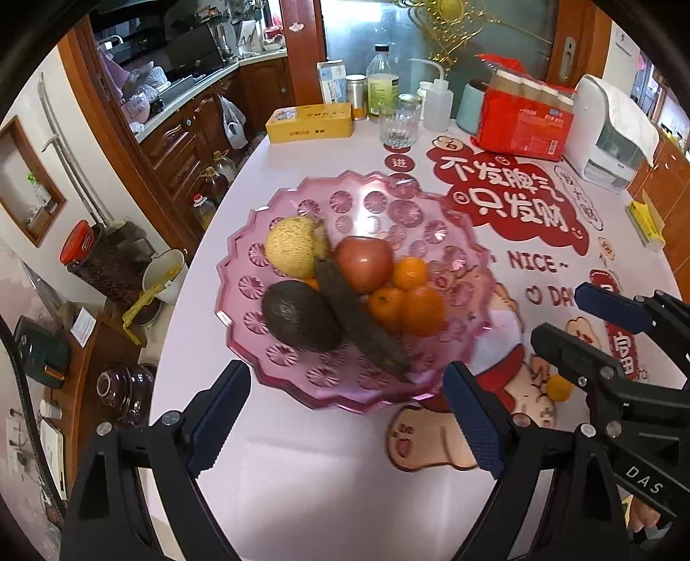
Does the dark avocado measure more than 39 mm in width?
yes
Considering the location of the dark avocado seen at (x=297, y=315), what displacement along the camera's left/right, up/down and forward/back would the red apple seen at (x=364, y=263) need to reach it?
left 58 mm, then down 48 mm, then back 41 mm
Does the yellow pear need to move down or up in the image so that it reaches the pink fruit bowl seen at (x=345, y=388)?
down
